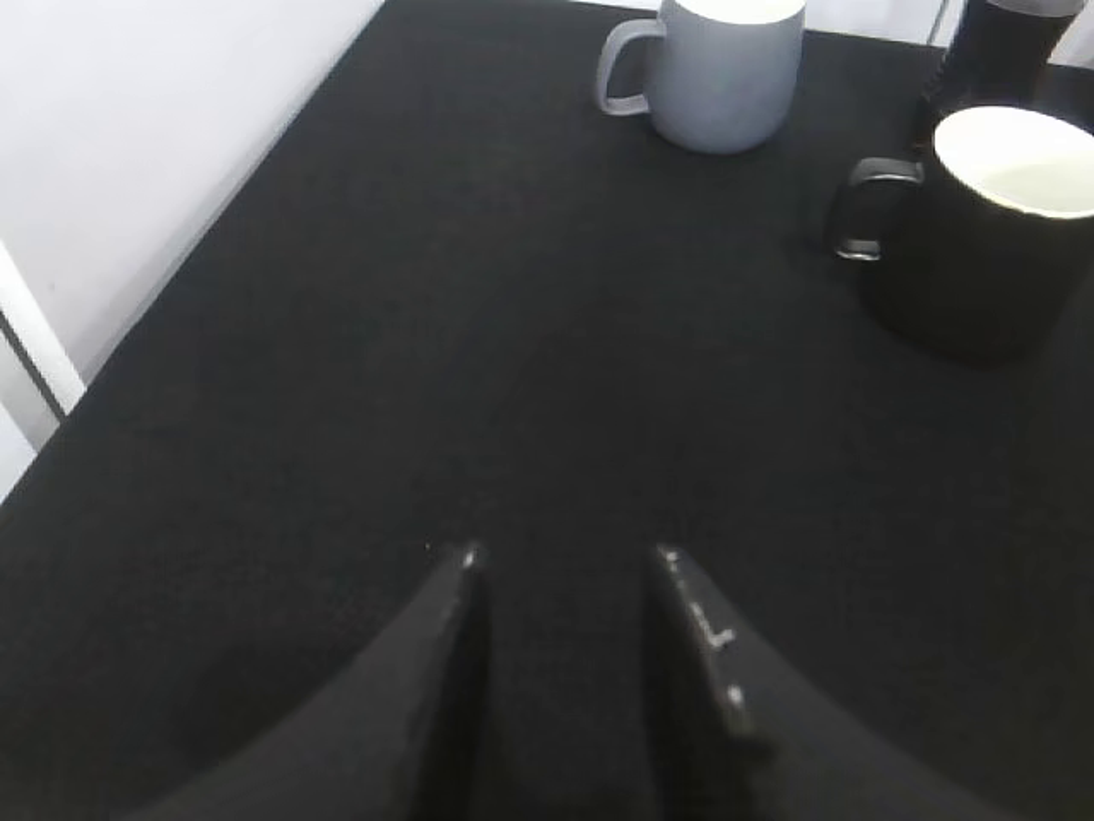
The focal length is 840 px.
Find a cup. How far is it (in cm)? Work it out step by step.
Position in the image: (982, 255)
Opposite edges: (960, 112), (960, 358)
Span in the image = 358 - 112 = 246 px
Real span: about 11.2 cm
Depth = focal length * real span / span in the image = 840 * 11.2 / 246 = 38.2 cm
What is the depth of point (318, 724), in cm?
7.3
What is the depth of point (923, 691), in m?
0.29
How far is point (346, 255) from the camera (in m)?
0.43
